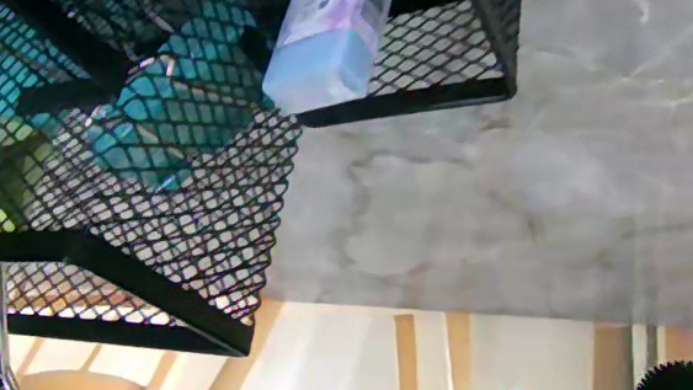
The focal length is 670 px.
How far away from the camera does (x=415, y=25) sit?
0.603 feet

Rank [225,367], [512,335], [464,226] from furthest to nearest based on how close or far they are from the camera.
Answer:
[225,367], [512,335], [464,226]

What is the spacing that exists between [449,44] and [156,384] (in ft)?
1.003

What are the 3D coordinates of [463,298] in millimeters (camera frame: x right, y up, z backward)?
(62, -55, -359)

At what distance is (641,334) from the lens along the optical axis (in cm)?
34.8

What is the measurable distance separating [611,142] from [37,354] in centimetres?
40.7

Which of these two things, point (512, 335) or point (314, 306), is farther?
point (314, 306)

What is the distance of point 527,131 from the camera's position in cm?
22.0

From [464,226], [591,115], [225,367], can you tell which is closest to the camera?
[591,115]

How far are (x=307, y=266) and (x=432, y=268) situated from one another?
0.069 metres

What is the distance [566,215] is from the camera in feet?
0.870

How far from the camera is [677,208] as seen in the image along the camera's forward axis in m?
0.246

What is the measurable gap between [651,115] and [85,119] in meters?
0.160

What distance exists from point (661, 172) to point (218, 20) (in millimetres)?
162

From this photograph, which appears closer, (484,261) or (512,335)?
(484,261)

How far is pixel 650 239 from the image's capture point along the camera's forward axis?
0.269 metres

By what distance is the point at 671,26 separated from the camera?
0.563 feet

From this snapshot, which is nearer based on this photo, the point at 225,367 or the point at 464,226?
the point at 464,226

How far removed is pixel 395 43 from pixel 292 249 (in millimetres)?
174

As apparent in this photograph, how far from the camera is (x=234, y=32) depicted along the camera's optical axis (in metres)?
0.141

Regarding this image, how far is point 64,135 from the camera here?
122 millimetres

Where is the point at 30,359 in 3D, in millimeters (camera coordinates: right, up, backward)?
(-222, -115, -457)

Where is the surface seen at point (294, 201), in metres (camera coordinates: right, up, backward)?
(-0.023, -0.003, -0.294)
